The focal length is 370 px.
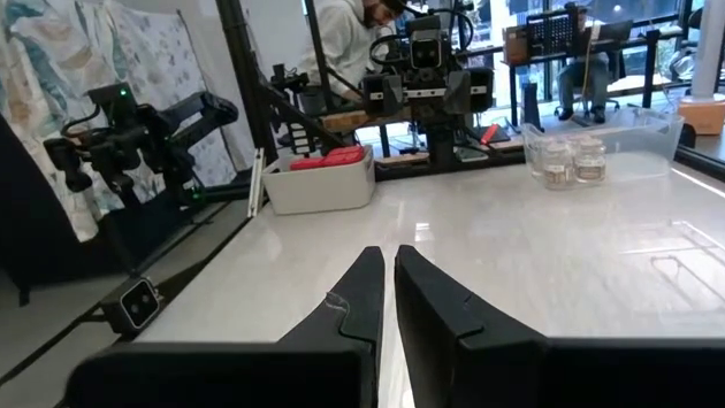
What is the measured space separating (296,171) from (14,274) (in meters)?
2.398

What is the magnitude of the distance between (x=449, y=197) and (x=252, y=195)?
1.226 feet

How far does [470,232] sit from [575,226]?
0.124m

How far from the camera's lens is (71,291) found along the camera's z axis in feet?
6.752

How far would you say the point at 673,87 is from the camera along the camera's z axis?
308.9 cm

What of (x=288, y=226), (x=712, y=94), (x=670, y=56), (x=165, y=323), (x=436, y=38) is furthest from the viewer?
(x=670, y=56)

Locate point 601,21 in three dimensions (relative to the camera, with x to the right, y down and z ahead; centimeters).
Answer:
(198.0, -151.8, 308.6)

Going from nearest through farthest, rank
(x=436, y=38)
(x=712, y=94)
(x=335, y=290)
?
(x=335, y=290)
(x=436, y=38)
(x=712, y=94)

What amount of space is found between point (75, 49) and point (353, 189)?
6.403 ft

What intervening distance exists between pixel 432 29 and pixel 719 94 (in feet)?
10.559

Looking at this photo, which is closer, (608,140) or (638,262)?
(638,262)

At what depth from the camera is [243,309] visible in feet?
1.382

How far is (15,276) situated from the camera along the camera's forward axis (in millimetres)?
2094

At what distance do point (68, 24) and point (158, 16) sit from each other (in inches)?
35.18

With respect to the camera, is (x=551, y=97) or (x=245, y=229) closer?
(x=245, y=229)

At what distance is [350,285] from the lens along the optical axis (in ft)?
0.261

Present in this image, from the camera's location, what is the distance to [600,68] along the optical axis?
3055mm

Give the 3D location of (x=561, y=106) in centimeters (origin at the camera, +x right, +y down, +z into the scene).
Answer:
(170.8, -84.3, 321.7)

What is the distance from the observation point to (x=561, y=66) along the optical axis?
10.372ft

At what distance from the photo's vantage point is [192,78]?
2890mm

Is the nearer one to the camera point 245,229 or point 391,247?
point 391,247

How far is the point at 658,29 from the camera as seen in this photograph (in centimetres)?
302.5

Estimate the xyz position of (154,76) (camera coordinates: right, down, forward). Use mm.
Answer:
(-1368, -841, 2424)
